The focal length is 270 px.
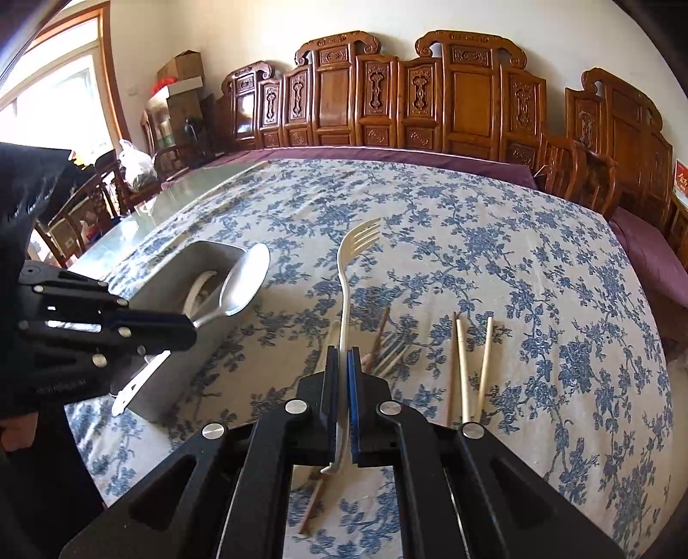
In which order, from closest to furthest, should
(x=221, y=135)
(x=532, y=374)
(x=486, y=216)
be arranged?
(x=532, y=374)
(x=486, y=216)
(x=221, y=135)

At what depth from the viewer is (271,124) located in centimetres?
139.7

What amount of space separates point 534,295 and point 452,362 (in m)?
0.14

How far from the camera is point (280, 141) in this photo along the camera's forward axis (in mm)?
1420

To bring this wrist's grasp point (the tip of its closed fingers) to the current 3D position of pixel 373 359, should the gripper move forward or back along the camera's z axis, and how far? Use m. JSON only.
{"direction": "forward", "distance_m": 0.094}

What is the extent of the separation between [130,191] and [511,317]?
206.7cm

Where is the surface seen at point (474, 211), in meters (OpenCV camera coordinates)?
(0.221, -0.131, 0.391)

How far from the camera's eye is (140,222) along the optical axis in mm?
590

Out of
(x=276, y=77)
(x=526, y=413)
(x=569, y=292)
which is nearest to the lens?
(x=526, y=413)

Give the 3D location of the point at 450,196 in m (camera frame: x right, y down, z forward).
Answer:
(0.199, -0.173, 0.439)

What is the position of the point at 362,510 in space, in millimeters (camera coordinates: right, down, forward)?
(14, 149, 133)

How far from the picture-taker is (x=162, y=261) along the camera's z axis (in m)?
0.40

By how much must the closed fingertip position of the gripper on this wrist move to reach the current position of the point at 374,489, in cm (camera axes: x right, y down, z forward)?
(2.1, 10.0, 1.5)

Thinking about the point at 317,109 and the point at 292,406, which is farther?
the point at 317,109

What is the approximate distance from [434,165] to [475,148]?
303 millimetres

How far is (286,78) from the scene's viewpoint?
1190 mm

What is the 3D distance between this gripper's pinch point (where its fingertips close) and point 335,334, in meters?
0.12

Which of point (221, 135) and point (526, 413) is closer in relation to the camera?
point (526, 413)

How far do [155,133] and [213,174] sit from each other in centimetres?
131.5

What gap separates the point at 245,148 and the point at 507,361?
6.320 ft

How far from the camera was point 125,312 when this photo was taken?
0.11m

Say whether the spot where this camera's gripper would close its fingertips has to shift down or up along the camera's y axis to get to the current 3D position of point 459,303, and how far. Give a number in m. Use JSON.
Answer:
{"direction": "up", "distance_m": 0.022}

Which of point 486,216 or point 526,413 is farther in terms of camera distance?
point 486,216

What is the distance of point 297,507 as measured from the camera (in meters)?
0.14

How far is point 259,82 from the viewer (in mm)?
1271

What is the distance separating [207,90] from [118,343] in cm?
234.4

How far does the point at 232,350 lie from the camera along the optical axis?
0.24 meters
